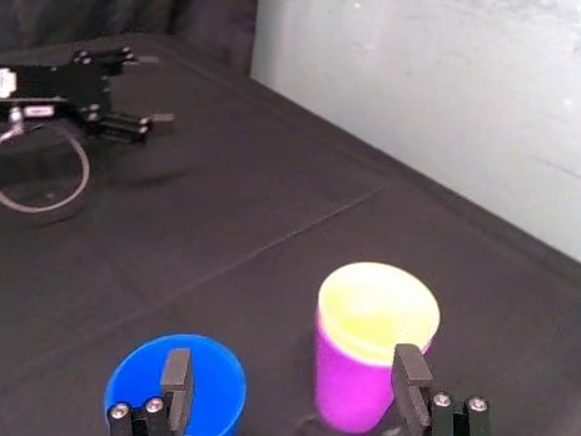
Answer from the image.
Prompt: Given the spot at [517, 434] and the purple cup @ [349, 385], return the one farther from the camera.
Response: The spot at [517, 434]

Prompt: Guess how far the blue cup @ [217, 396] is from the lens. In m, please.
Response: Approximately 0.266 meters

Prompt: what depth is the yellow-green cup @ [377, 310] at
In m, please.
Response: Approximately 0.274 meters

Prompt: What depth does the camera see the spot at [436, 432] at (m)?
Response: Approximately 0.149 meters

